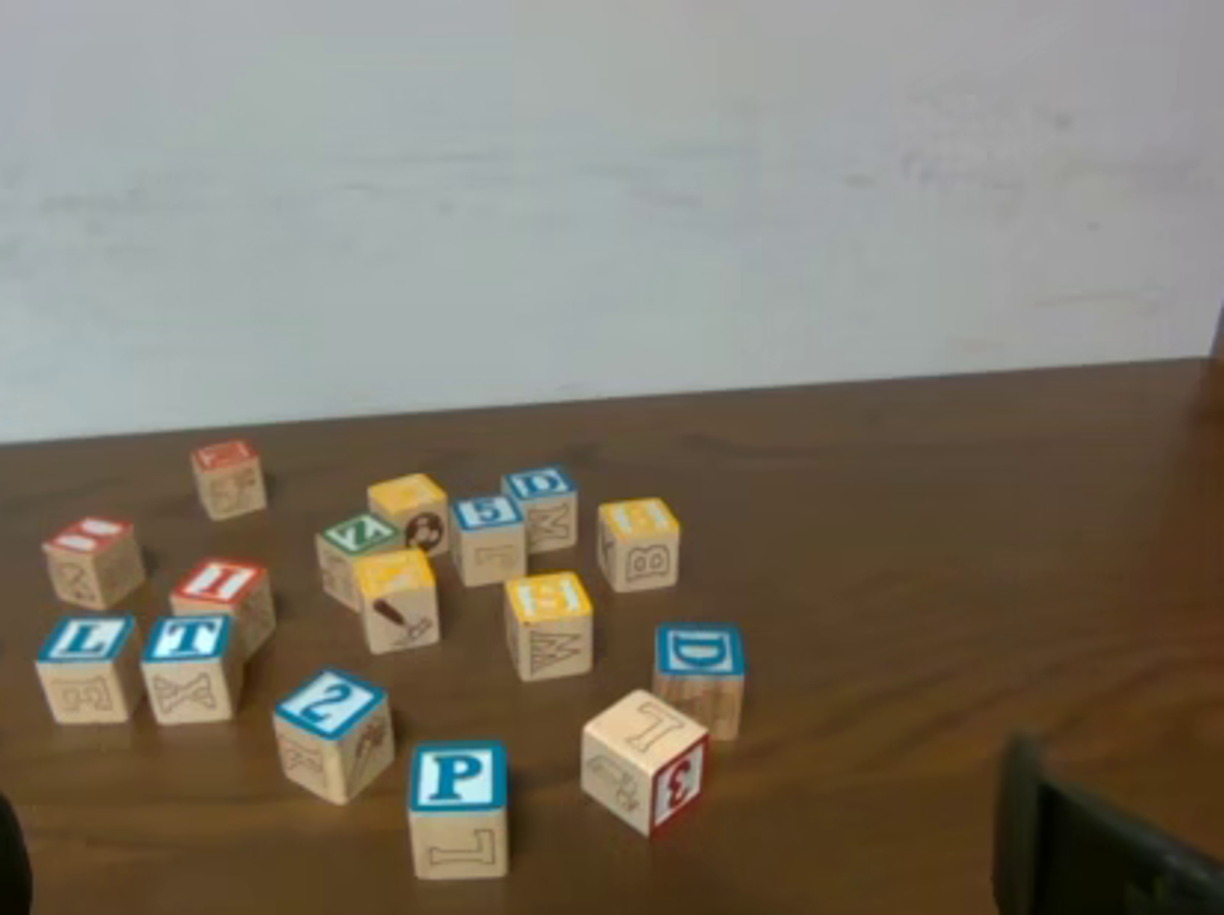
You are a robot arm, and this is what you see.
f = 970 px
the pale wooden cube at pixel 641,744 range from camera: 30.8 centimeters
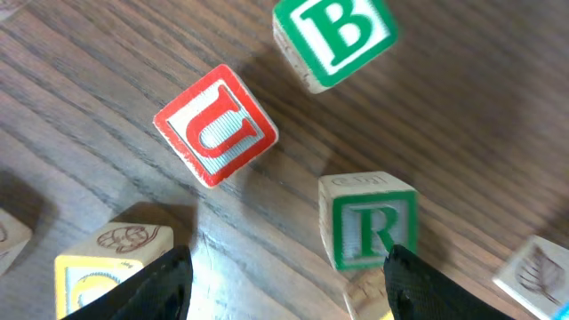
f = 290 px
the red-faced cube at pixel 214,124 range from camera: 9.2 centimeters
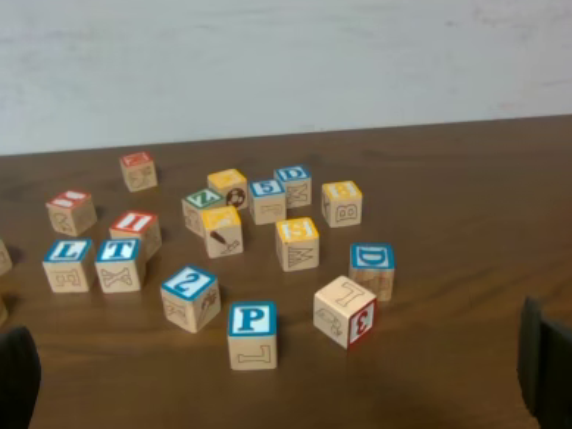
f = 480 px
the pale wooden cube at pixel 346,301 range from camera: 30.9 centimeters
